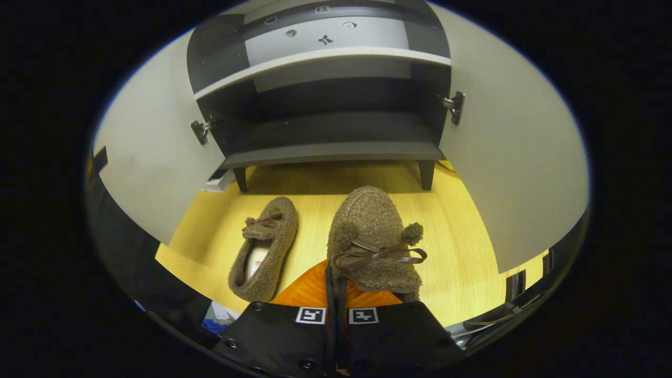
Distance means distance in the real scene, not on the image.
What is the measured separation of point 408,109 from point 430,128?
6.75 inches

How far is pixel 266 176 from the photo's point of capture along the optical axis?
42.2 centimetres

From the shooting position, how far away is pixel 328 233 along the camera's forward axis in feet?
0.948

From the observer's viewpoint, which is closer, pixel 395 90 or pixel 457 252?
pixel 457 252

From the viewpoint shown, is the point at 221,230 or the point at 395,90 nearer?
the point at 221,230

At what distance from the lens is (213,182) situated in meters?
0.378

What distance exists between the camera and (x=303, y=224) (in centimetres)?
30.6

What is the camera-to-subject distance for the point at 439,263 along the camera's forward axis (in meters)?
0.220

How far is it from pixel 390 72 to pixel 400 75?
0.096ft

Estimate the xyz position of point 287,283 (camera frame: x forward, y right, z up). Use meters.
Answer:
(0.227, -0.079, -0.167)

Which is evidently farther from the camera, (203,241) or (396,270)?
(203,241)

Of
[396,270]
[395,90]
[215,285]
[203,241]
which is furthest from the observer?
[395,90]

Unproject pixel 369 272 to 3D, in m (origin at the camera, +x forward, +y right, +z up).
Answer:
(0.099, 0.022, -0.061)

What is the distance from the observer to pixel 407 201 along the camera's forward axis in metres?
0.321

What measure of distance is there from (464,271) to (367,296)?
9.92 inches

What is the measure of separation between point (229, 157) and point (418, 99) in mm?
485

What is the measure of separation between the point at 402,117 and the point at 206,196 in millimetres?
613

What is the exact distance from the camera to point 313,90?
15.97 inches

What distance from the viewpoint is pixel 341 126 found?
0.342 m

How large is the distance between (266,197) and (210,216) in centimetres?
17.7

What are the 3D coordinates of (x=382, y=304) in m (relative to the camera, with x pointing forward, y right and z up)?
(0.073, 0.027, -0.072)

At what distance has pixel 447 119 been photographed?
0.663 feet

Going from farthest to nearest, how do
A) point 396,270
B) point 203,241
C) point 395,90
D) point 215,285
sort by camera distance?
point 395,90, point 203,241, point 215,285, point 396,270
